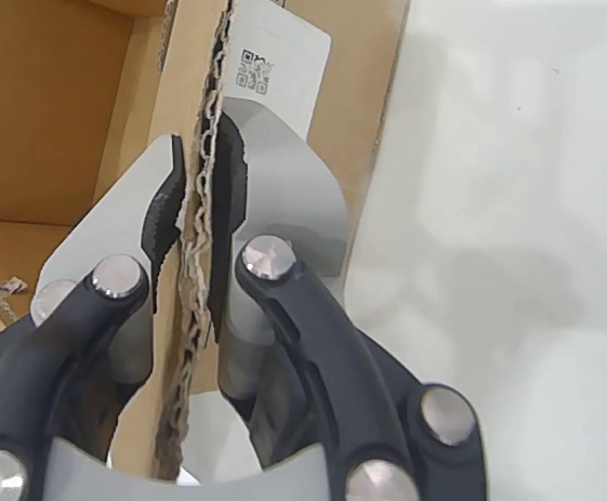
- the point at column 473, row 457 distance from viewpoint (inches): 3.0
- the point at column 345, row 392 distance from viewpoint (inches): 2.9
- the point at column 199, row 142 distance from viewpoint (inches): 4.3
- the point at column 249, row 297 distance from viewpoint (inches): 3.4
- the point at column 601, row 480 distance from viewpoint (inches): 9.8
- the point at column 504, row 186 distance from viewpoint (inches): 10.6
